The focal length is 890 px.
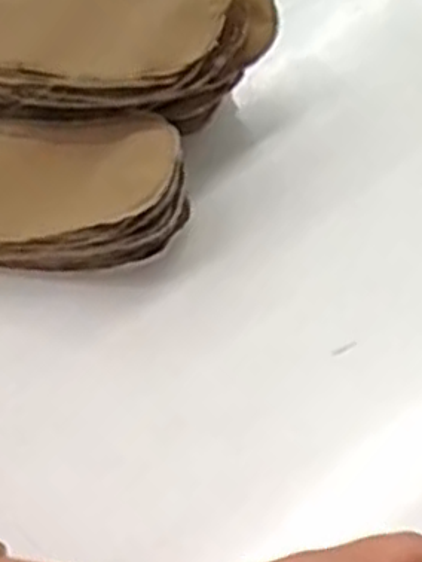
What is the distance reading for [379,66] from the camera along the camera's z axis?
0.52m

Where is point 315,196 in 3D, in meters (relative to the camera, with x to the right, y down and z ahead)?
(0.053, -0.042, 0.458)

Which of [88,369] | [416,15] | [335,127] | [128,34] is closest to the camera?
[88,369]

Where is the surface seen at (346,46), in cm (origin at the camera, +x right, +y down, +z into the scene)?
(7.8, -13.3, 52.3)

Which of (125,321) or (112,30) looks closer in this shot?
(125,321)

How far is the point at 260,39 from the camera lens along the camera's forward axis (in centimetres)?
45.3

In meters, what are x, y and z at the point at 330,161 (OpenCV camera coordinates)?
(0.063, -0.062, 0.472)

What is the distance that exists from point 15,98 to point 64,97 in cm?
2.9

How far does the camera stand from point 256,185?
1.514 ft

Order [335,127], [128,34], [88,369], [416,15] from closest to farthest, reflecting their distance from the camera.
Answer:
[88,369]
[128,34]
[335,127]
[416,15]

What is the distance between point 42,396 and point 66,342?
2.7 cm

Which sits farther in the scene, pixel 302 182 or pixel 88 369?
pixel 302 182

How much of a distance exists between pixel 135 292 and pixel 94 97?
96 millimetres

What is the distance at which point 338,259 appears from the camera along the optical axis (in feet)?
1.43

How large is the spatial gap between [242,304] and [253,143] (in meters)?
0.11

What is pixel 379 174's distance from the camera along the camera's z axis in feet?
1.53

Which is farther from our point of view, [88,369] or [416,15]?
[416,15]

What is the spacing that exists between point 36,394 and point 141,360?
0.05 m

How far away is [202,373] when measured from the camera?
384 mm

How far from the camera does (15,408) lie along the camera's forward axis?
0.37m

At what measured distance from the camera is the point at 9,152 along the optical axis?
43.5 centimetres

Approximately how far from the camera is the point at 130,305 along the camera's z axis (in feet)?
1.33

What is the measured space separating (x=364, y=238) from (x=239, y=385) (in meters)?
0.11
